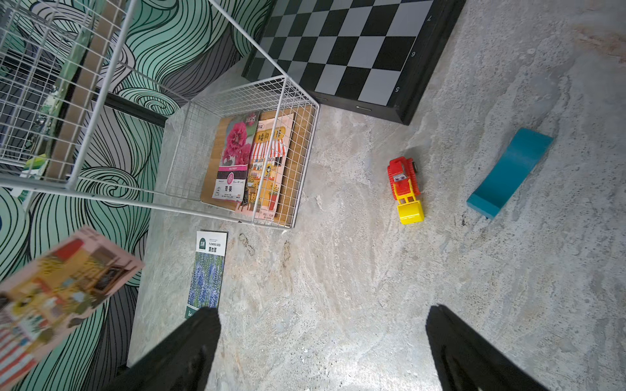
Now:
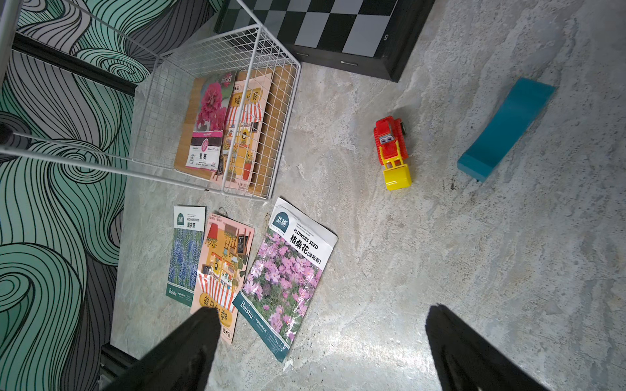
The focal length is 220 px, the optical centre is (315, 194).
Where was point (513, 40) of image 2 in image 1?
[512, 92]
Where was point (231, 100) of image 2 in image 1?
[255, 137]
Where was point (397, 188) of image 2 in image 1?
[411, 222]
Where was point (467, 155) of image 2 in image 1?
[475, 195]
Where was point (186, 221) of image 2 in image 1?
[207, 245]
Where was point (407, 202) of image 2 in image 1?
[420, 235]
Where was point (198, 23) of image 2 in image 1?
[226, 66]
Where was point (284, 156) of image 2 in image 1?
[304, 188]
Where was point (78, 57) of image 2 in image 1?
[120, 95]
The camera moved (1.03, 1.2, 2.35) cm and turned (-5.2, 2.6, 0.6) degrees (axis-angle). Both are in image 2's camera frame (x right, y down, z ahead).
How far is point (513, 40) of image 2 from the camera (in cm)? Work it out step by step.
Match in image 1: (512, 92)
Lens distortion: small, but non-square pixels can throw off triangulation
Depth by eye ≈ 20.1 cm
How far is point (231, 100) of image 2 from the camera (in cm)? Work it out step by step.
Match in image 1: (255, 137)
Lens distortion: small, but non-square pixels can throw off triangulation
Depth by eye ≈ 38.1 cm
